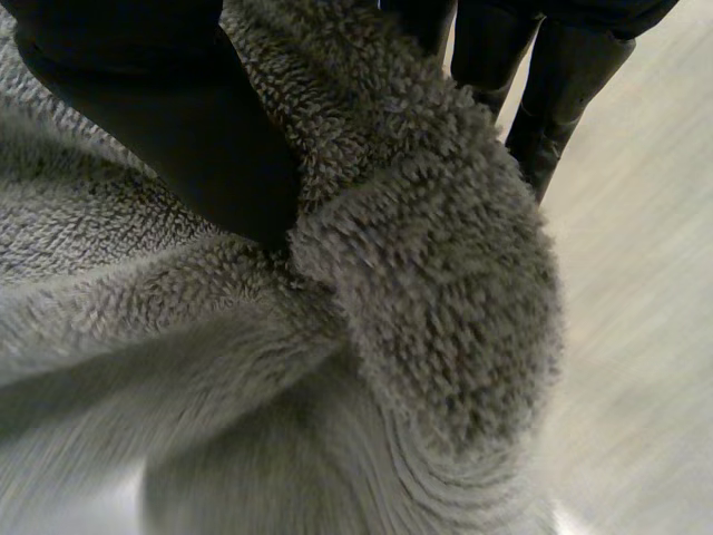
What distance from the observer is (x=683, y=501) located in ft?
1.504

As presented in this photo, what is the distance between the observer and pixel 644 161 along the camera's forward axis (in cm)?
47.3

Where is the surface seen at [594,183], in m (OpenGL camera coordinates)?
(0.274, 0.091, -0.493)

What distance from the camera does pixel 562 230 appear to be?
0.508 metres

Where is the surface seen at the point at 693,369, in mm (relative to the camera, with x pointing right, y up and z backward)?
(356, -110, -453)

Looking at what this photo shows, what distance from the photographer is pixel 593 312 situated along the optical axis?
0.494m

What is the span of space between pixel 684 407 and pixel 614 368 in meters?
0.073

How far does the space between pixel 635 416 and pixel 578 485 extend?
104 millimetres

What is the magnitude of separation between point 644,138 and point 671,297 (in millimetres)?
173

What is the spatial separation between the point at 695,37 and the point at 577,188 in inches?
7.32

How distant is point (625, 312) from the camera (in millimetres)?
480

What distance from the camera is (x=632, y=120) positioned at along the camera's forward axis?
18.80 inches

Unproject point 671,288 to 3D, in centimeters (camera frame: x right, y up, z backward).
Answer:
(33.9, -2.6, -46.2)

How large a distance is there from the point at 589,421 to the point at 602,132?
32.9 cm

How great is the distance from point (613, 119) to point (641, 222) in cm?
11.9

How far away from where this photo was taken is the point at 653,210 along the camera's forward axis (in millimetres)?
469

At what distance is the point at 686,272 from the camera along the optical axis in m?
0.456

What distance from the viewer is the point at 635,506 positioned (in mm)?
477
